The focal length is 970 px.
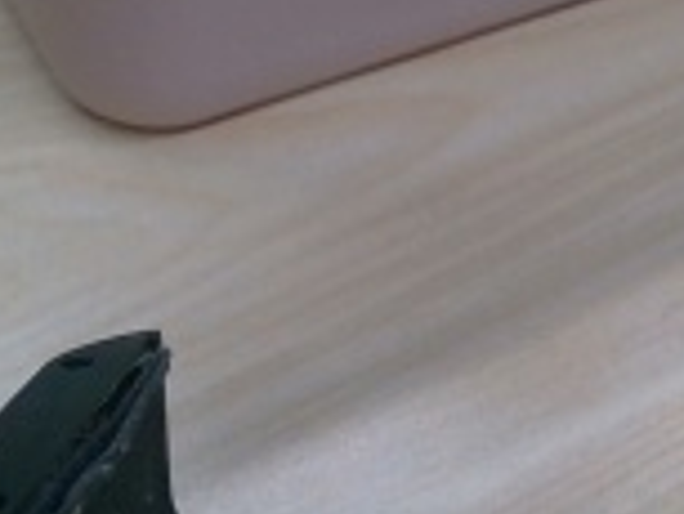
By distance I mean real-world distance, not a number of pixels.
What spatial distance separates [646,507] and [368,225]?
0.069m

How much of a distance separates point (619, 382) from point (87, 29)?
0.107m

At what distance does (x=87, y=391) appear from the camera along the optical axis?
0.087m

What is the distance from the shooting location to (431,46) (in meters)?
0.208

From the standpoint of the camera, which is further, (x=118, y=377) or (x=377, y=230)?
(x=377, y=230)

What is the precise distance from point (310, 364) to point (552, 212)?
0.057 meters

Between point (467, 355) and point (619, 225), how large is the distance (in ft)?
0.144

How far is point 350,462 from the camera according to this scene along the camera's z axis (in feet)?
0.487

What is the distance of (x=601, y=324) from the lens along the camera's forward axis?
0.168 m

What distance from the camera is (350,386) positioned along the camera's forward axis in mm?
157

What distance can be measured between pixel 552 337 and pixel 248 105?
2.88 inches

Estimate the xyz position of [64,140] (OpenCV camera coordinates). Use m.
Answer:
(-0.051, -0.021, 0.184)

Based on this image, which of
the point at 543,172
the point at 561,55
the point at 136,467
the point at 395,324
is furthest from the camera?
the point at 561,55

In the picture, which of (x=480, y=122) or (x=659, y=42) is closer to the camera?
(x=480, y=122)

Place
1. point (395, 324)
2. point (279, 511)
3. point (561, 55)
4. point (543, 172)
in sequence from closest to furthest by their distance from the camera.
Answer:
1. point (279, 511)
2. point (395, 324)
3. point (543, 172)
4. point (561, 55)

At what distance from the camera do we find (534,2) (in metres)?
0.210

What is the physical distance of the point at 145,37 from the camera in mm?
167

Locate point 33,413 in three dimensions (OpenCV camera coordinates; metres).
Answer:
(-0.026, 0.013, 0.083)

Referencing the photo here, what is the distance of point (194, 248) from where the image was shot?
172 mm

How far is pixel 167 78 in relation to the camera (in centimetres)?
17.5

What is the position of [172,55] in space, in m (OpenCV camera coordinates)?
(-0.029, -0.034, 0.171)

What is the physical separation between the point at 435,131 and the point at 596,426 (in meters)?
0.069

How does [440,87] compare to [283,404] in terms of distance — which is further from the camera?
[440,87]
